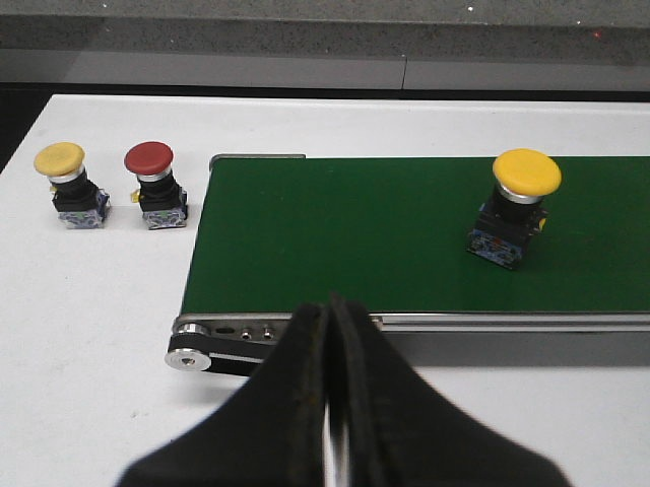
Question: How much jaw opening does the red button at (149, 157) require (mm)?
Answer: About 36 mm.

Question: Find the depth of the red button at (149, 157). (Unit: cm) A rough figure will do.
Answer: Roughly 41 cm.

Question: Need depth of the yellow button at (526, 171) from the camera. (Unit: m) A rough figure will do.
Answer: It's roughly 0.31 m from the lens.

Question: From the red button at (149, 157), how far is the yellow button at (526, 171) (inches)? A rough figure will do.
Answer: 11 in

